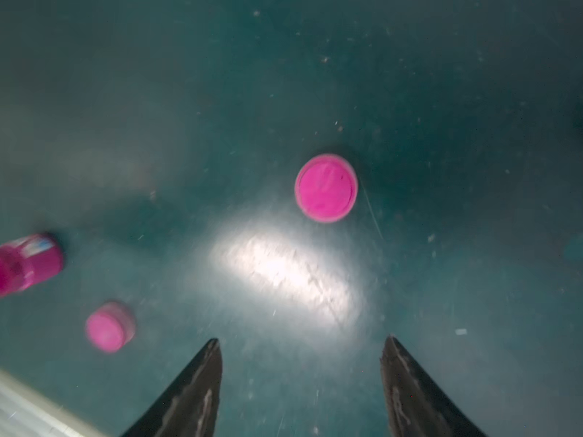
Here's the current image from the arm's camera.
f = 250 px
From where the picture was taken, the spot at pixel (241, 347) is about 0.184 m away.
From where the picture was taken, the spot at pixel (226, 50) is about 0.133 m away.
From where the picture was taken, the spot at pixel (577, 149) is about 0.109 m away.
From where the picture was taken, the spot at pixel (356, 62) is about 0.121 m away.
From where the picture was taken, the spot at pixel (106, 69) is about 0.152 m away.
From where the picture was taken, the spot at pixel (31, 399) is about 0.263 m away.
